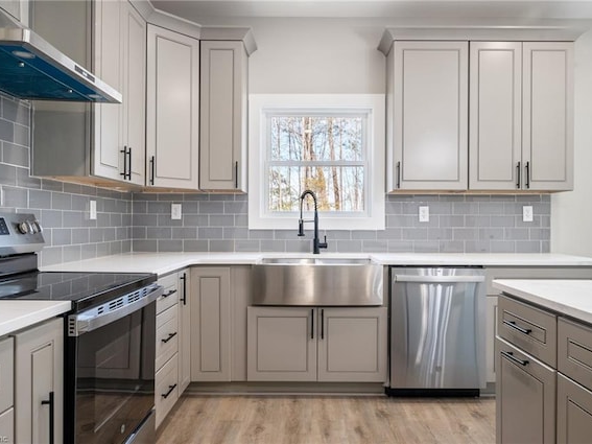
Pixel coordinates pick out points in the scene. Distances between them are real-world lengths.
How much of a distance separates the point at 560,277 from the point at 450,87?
1.52 metres

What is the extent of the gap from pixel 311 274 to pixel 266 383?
2.76 ft

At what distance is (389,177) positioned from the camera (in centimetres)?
316

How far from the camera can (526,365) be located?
1.47m

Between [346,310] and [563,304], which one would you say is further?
[346,310]

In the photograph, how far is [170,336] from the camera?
2.41 metres

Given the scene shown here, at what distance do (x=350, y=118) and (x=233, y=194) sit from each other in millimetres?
1155

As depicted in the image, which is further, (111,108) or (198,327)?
(198,327)

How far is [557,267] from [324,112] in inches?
80.4

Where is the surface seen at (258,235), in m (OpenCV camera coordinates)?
(-0.30, 0.11, 3.38)

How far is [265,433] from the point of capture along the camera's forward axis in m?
2.33

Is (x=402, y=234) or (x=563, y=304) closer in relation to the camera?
(x=563, y=304)

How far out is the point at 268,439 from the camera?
2262 millimetres

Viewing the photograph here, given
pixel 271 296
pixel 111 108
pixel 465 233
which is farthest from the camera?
pixel 465 233

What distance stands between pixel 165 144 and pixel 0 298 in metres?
1.74

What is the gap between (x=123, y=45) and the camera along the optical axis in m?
2.47

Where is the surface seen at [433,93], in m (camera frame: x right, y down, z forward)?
(1.01, -0.94, 3.00)

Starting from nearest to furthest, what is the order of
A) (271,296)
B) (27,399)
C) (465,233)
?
(27,399)
(271,296)
(465,233)

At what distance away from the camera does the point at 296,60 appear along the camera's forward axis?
3.35 meters

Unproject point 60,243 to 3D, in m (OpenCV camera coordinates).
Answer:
(-1.33, 0.12, 2.37)

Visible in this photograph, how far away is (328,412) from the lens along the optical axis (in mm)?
2576

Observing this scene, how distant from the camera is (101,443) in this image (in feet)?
4.98

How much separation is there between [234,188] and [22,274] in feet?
4.87
